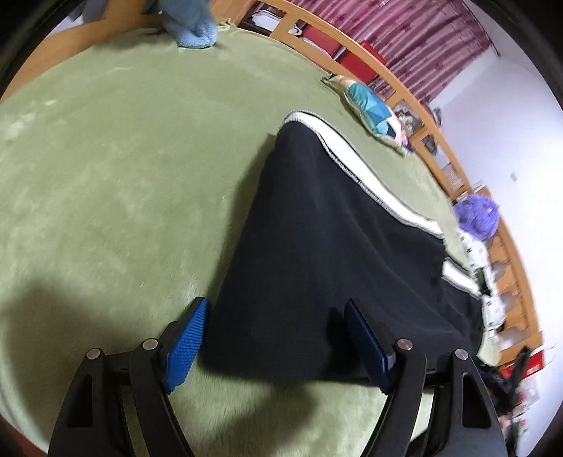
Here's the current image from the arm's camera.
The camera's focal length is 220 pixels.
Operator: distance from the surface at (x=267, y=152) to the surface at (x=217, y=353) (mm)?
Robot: I'd say 183 mm.
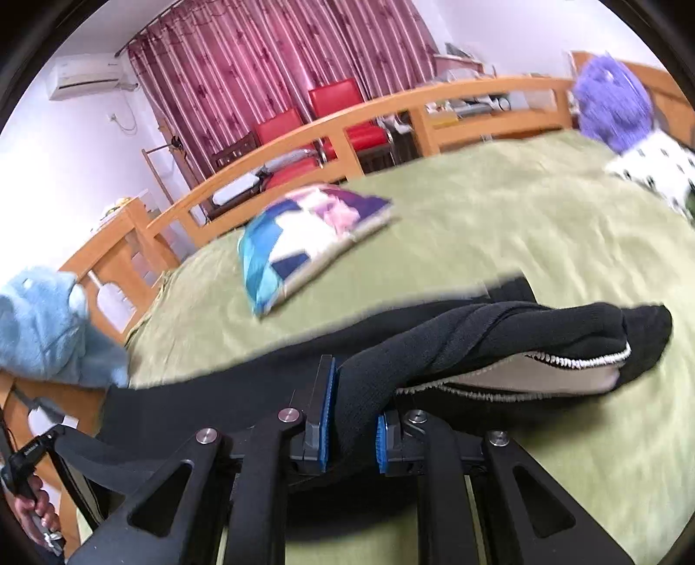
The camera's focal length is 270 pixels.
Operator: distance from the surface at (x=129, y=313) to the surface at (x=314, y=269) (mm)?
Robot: I'd say 873 mm.
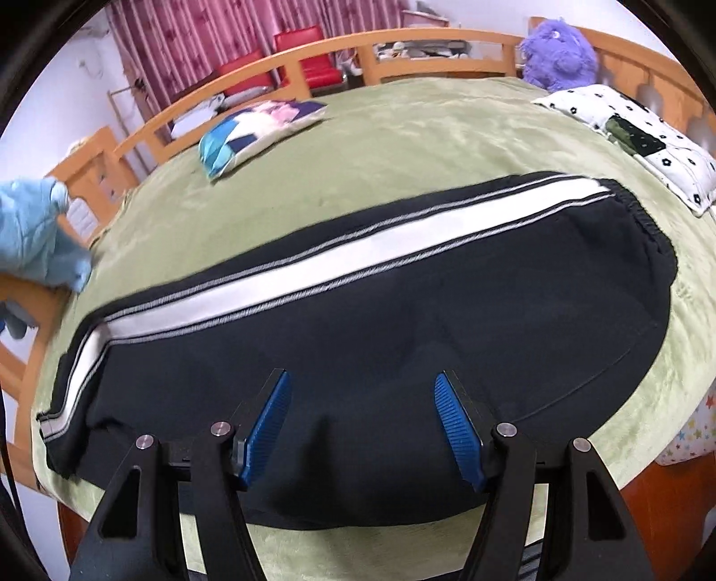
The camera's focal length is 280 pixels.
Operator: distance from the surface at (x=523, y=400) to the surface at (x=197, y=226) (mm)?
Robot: I'd say 544 mm.
